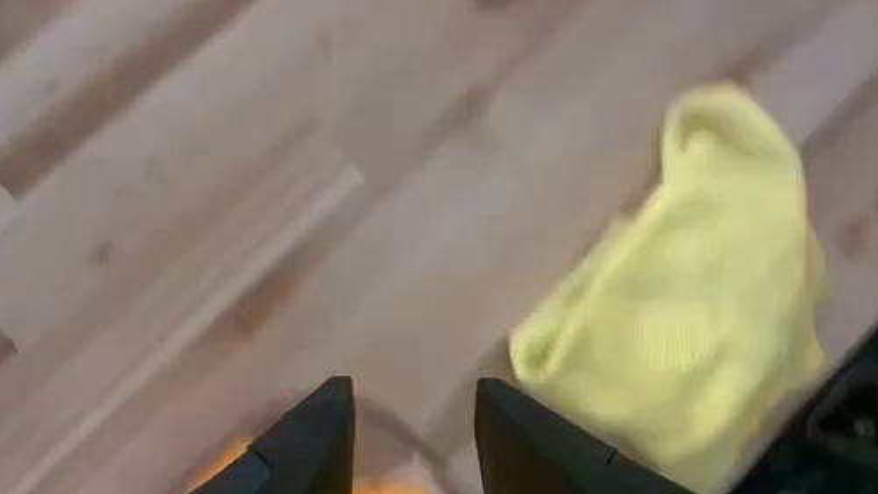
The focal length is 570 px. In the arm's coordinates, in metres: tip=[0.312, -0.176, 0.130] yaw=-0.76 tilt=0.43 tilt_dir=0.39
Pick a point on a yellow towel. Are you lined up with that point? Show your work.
Yellow towel: pixel (665, 348)
Spot straight below the gripper: (333, 367)
Offset right in the picture ≈ 0.134 m
Offset up in the picture ≈ 0.007 m
Picture right, in the arm's axes = (cos(yaw), sin(yaw)) = (cos(-0.76), sin(-0.76)) = (0.725, -0.689)
Picture up, in the arm's axes = (-sin(yaw), cos(yaw)) = (0.689, 0.725)
Move = offset right × picture right + offset up × picture up = 0.134 × (0.725, -0.689) + 0.007 × (0.689, 0.725) = (0.102, -0.087) m
Goal = tip + move = (0.312, -0.176) + (0.102, -0.087) = (0.414, -0.263) m
Distance to move = √(0.102² + (-0.087)²) = 0.134 m
Lined up (within 0.02 m)? 0.134 ≥ 0.02, so no
